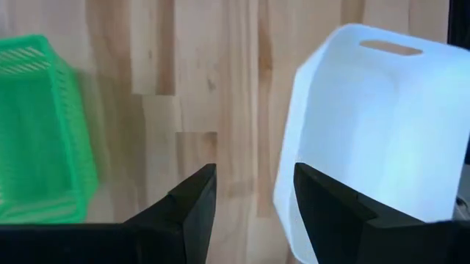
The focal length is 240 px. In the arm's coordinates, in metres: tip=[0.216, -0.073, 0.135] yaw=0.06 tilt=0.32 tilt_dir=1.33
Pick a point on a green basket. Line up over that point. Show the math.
Green basket: pixel (40, 132)
Spot straight below the gripper: (232, 145)
Offset right in the image ~ -0.200 m
Offset up in the image ~ 0.016 m
Image right, in the arm's axes = (cos(yaw), sin(yaw)) = (cos(0.06), sin(0.06)) = (0.998, 0.060)
Image up, in the arm's axes = (-sin(yaw), cos(yaw)) = (-0.060, 0.998)
Move = offset right * image right + offset up * image up = -0.200 * (0.998, 0.060) + 0.016 * (-0.060, 0.998) = (-0.201, 0.004) m
Goal = tip + move = (0.216, -0.073) + (-0.201, 0.004) = (0.015, -0.069) m
Distance to move = sqrt((-0.201)**2 + 0.004**2) = 0.201 m
Lined up before the move (within 0.02 m)? 0.201 >= 0.02, so no
